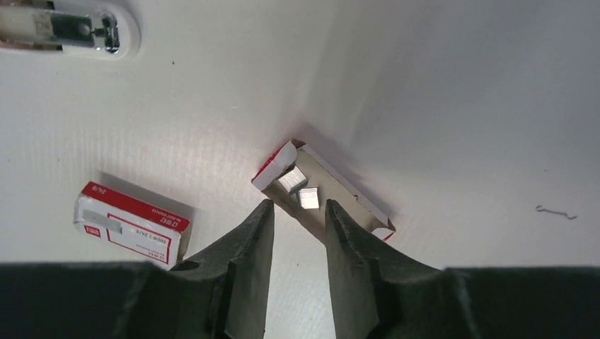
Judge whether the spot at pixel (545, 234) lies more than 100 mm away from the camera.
yes
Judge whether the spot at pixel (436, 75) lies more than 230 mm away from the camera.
no
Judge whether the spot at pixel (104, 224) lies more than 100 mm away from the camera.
yes
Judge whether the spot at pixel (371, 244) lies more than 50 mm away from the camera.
yes
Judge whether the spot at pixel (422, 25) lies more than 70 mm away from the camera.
yes
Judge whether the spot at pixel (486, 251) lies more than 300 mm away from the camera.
no
